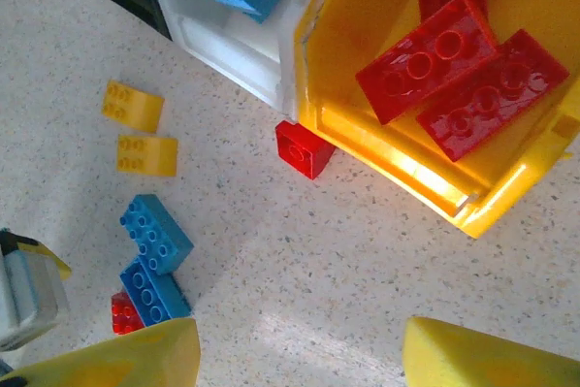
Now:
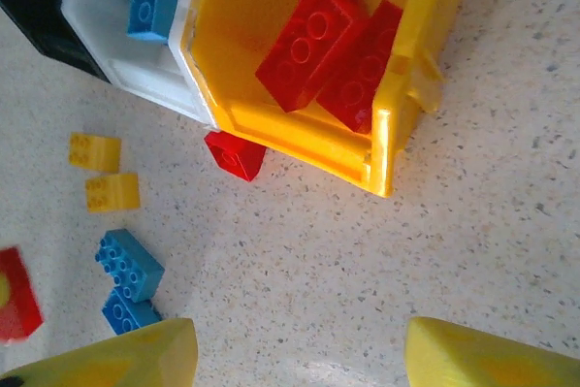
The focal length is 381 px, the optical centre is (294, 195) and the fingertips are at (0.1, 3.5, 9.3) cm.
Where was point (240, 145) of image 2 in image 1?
[313, 142]
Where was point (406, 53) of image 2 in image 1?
[577, 116]
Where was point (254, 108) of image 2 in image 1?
[345, 111]
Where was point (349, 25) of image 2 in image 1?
[489, 55]
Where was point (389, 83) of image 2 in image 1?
[545, 142]
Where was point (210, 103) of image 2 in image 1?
[302, 97]
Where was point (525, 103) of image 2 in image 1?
out of view
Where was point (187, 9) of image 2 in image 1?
out of view
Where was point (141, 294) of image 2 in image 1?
[166, 267]
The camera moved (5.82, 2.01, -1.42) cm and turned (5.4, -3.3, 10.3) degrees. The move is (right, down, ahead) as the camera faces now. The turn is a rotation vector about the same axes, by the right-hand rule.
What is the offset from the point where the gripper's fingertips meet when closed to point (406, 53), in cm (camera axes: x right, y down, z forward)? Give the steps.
Match in image 1: (577, 116)
Lens distortion: small
With the camera's turn undone = (577, 116) rotated by (-5.4, 3.3, -10.3) degrees = (590, 98)
Parallax in x = 590 - 406 = 184 px
Pixels from centre = 590 - 294 = 296 px
Depth = (focal length × move right - pixels from centre × move ahead) / parallax = (381 × 5.82 - 296 × (-1.42)) / 184 = (2217.42 - (-420.32)) / 184 = 2637.74 / 184 = 14.3 cm
Right of the camera = (x - centre x) × depth / focal length = (406 - 294) × 14.3 / 381 = 4.2 cm
Down from the camera = (y - centre y) × depth / focal length = (53 - 195) × 14.3 / 381 = -5.3 cm
Offset = (right, down, depth) - fingertips = (4.2, -5.3, 14.3) - (0.1, 3.5, 9.3) = (4.1, -8.8, 5.0) cm
Would the fingertips close on that exact spot? no
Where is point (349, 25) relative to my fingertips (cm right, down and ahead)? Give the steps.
Match in image 1: (489, 55)
Lens distortion: small
With the camera's turn undone = (489, 55) rotated by (-5.4, 3.3, -10.3) degrees = (485, 57)
Parallax in x = 485 - 349 = 136 px
Pixels from centre = 485 - 294 = 191 px
Depth = (focal length × move right - pixels from centre × move ahead) / parallax = (381 × 5.82 - 191 × (-1.42)) / 136 = (2217.42 - (-271.22)) / 136 = 2488.64 / 136 = 18.3 cm
Right of the camera = (x - centre x) × depth / focal length = (349 - 294) × 18.3 / 381 = 2.6 cm
Down from the camera = (y - centre y) × depth / focal length = (25 - 195) × 18.3 / 381 = -8.2 cm
Offset = (right, down, depth) - fingertips = (2.6, -8.2, 18.3) - (0.1, 3.5, 9.3) = (2.5, -11.7, 9.0) cm
Would the fingertips close on that exact spot? no
